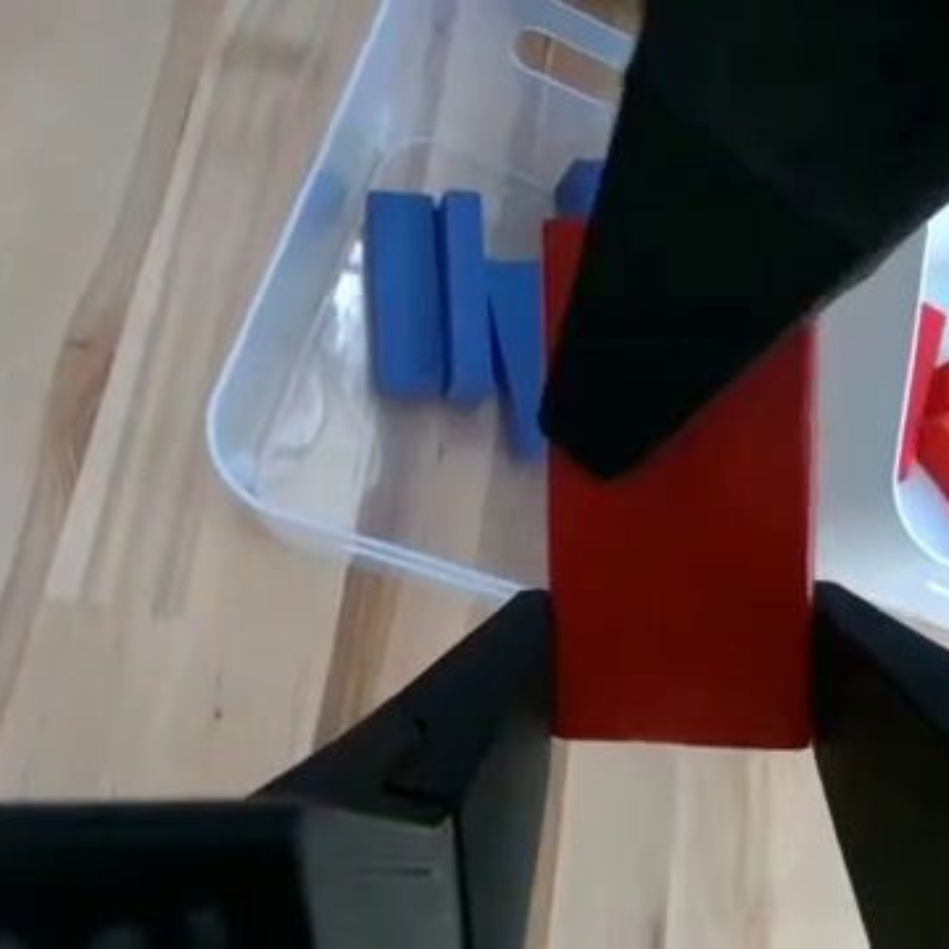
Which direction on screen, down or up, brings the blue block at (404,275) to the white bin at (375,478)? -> down
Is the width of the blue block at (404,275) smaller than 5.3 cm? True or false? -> True
